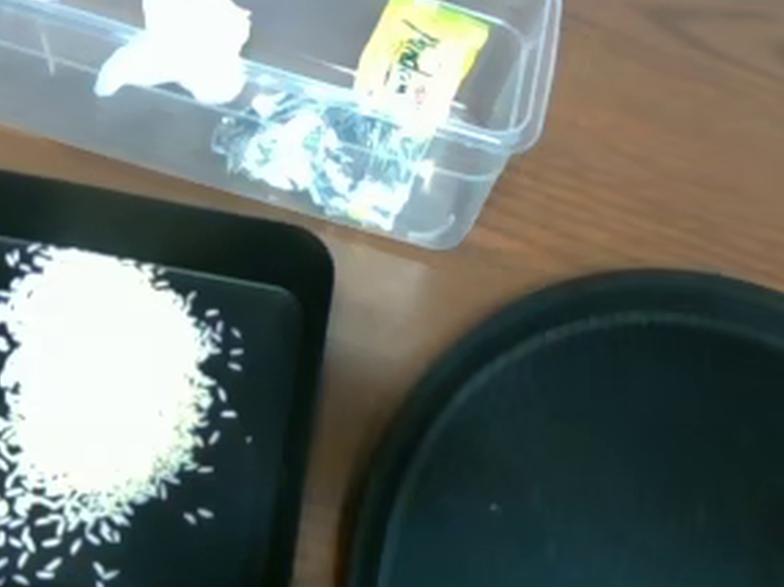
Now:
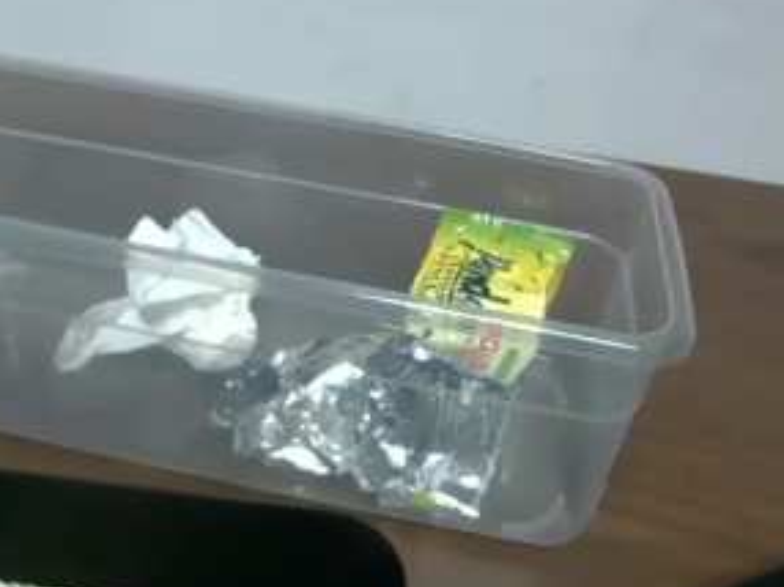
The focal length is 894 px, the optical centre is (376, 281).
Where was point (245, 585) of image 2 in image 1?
[234, 262]
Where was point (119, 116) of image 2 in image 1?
out of view
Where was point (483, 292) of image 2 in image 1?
[414, 66]
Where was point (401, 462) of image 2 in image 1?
[343, 187]
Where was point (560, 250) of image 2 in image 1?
[478, 33]
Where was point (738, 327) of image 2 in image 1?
[622, 88]
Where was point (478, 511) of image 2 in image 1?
[392, 223]
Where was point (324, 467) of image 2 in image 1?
[289, 185]
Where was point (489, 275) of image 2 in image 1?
[420, 52]
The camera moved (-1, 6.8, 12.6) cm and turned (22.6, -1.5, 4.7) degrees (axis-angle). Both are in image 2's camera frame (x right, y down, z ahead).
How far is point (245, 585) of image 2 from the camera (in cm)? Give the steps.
In image 1: (234, 262)
Lens distortion: small
Without the rotation = (234, 262) rotated by (-22.6, 1.5, -4.7) degrees = (262, 642)
Shift in y = 642 - 585 = 57 px
Pixels from centre = 642 - 281 = 361 px
Depth = (focal length × move down - pixels from centre × move ahead) / shift = (894 × 6.8 - 361 × 12.6) / 57 = (6079.2 - 4548.6) / 57 = 1530.6 / 57 = 26.9 cm
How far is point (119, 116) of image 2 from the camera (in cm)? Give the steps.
In image 1: out of view, so can't triangulate
Depth by eye ≈ 39.1 cm
